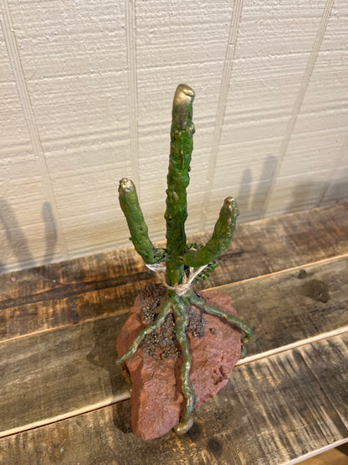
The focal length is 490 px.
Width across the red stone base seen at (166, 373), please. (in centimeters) approx. 11.0 cm
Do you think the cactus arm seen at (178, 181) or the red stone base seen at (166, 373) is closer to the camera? the cactus arm
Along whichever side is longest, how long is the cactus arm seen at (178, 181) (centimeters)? approx. 16.2 cm
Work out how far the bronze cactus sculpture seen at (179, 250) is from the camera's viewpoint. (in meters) approx. 0.464 m
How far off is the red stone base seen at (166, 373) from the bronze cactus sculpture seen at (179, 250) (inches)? approx. 4.9 in
